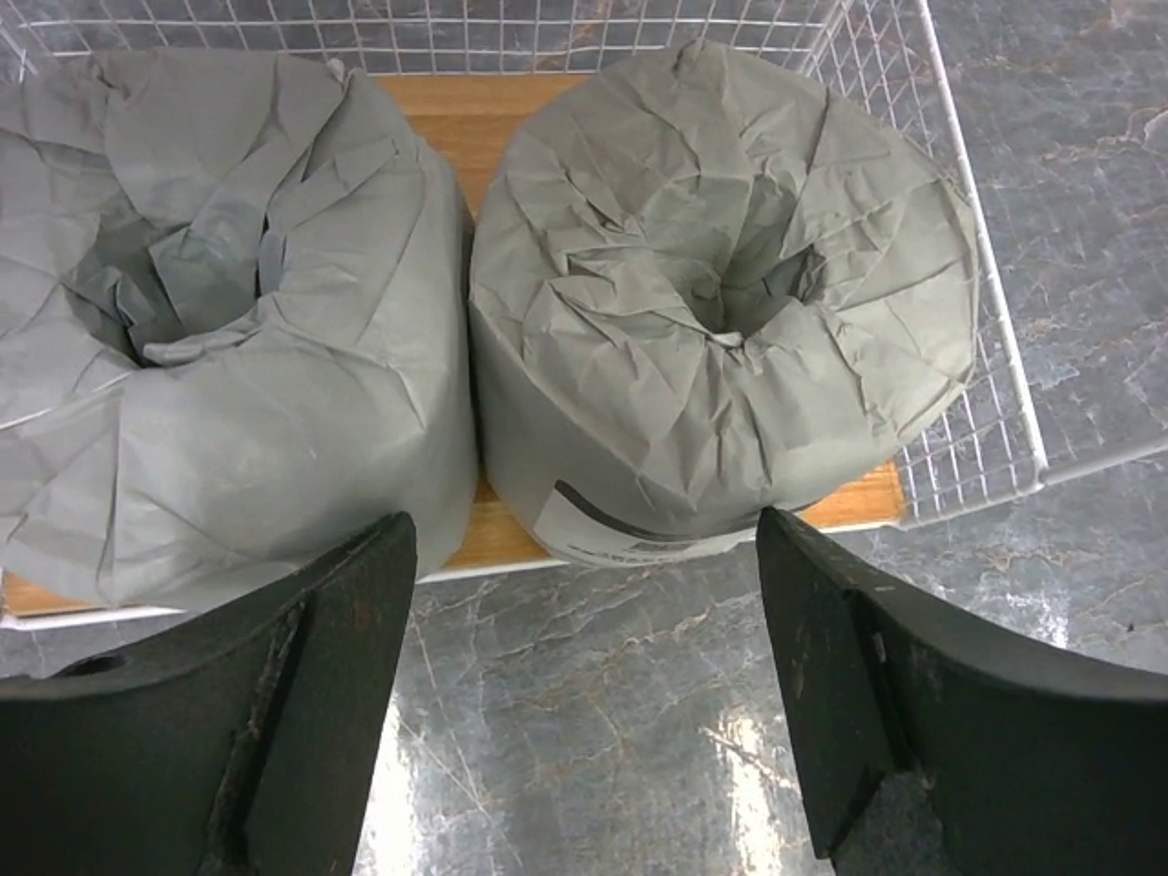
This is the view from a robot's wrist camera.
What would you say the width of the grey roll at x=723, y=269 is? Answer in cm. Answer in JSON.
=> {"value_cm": 10.6}
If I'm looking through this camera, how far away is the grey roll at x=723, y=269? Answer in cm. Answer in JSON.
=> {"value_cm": 16.0}
